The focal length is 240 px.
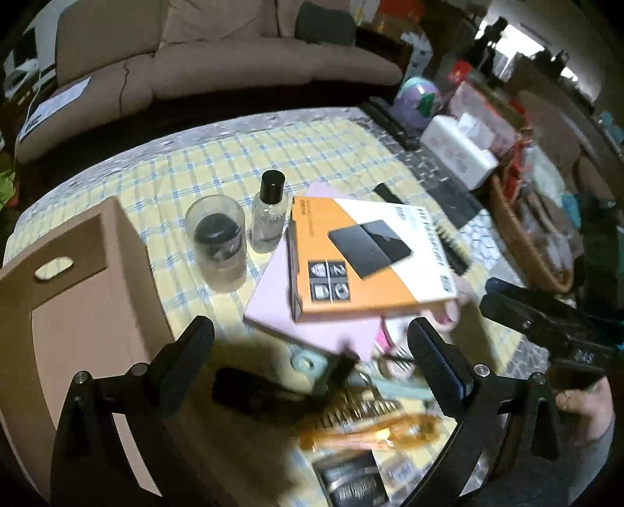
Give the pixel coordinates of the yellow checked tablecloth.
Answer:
[218, 164]

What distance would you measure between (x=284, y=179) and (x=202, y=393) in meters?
0.202

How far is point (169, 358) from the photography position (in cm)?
7.1

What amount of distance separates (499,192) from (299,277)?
453 mm

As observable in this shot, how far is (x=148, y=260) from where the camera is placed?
216mm

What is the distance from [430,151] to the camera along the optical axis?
0.448 m

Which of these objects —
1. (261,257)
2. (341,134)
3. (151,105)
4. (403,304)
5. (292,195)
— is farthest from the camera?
(151,105)

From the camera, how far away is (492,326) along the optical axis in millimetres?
274

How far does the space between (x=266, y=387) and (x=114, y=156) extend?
0.419 m

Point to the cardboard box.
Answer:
[78,320]

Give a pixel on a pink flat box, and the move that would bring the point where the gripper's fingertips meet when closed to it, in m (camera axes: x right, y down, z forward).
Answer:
(279, 302), offset (-0.025, 0.007, 0.063)

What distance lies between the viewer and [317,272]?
0.169m

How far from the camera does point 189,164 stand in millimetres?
299

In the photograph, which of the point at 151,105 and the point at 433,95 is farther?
the point at 151,105

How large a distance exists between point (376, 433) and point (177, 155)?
0.429 meters

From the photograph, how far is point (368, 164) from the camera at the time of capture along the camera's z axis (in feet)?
1.242

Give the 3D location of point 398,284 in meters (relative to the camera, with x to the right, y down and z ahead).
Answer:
(0.068, 0.026, 0.176)

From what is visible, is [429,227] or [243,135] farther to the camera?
[243,135]

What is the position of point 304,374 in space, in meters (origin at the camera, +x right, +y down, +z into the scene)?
(-0.006, 0.111, 0.199)

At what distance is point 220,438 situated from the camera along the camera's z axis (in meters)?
0.153
